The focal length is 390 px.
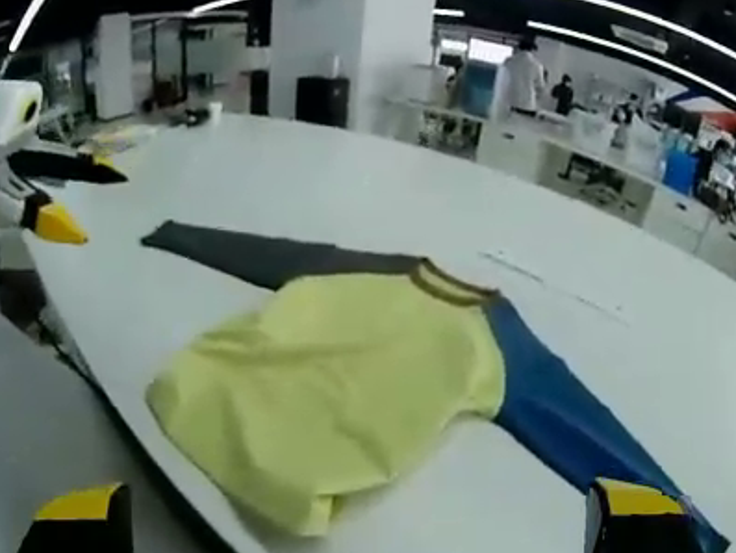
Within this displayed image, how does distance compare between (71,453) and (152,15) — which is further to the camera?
(152,15)

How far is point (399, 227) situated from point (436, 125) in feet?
11.576

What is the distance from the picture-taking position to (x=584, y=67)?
4985 millimetres

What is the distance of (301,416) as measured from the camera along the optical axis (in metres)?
0.337

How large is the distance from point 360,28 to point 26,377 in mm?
2953

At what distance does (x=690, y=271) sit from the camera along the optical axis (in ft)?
2.449

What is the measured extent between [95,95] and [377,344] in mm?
7521

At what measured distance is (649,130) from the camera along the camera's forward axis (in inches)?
71.60

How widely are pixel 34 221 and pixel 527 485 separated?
47.5 centimetres

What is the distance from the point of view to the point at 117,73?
16.846 feet

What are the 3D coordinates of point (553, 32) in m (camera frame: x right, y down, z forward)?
(2.989, -4.058, 4.987)

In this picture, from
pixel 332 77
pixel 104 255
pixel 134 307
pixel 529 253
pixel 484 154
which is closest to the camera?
pixel 134 307

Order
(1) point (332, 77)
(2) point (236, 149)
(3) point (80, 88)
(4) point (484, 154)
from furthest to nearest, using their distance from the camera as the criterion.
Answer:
1. (3) point (80, 88)
2. (1) point (332, 77)
3. (4) point (484, 154)
4. (2) point (236, 149)

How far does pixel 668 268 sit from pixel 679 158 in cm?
172.3

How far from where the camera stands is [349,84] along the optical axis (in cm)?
275.0

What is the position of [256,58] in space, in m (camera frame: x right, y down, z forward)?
(-1.068, -2.184, 3.356)

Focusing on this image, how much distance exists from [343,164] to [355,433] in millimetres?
833

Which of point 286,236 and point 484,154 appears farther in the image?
point 484,154

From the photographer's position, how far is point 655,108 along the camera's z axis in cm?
447.8

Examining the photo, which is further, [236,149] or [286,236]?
[236,149]

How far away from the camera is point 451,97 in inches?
101.58

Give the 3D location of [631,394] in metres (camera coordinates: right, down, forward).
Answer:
(0.329, 0.136, 0.392)

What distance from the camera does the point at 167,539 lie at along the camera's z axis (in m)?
0.222
